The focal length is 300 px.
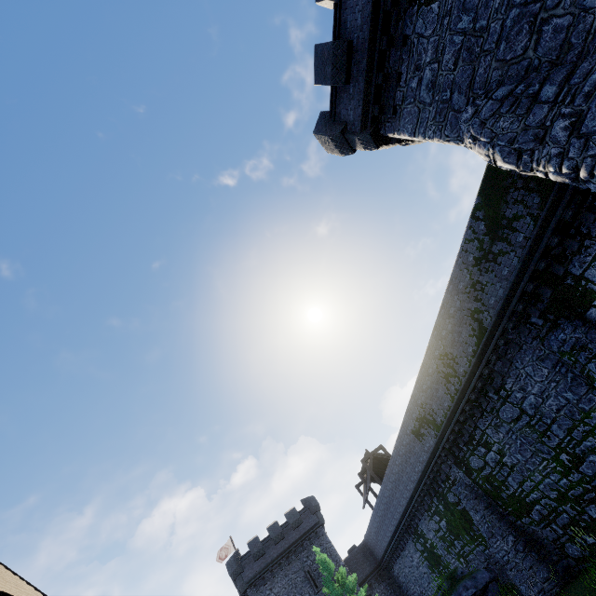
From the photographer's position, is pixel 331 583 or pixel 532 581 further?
pixel 331 583

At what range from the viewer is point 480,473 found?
17.7 metres

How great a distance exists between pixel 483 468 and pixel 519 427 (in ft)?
14.8

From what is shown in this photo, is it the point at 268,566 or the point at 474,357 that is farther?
the point at 268,566

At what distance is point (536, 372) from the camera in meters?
13.1

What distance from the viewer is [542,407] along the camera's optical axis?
44.1ft

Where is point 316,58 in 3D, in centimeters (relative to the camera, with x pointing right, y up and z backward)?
(75, 991, -1232)

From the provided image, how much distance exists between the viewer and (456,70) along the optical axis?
9.13 m

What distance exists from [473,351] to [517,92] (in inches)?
436

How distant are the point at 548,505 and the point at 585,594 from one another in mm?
3369

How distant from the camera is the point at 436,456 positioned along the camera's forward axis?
65.4 feet

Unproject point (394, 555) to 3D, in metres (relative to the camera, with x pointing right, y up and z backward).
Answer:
(10.14, -27.10, -31.36)

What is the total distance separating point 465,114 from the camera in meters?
9.21

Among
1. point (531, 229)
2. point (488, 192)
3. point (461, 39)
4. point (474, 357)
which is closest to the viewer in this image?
point (461, 39)

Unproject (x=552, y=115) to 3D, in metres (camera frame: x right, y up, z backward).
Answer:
(6.19, 4.42, -7.24)

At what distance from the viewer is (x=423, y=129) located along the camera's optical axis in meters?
10.6

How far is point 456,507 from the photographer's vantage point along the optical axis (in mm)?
20547

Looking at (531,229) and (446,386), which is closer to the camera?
(531,229)

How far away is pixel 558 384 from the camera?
12570 millimetres

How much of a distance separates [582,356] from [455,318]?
16.5 feet

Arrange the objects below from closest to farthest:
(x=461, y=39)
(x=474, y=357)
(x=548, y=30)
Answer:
(x=548, y=30), (x=461, y=39), (x=474, y=357)

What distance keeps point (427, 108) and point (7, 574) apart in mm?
22280

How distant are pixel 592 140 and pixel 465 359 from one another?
36.7ft
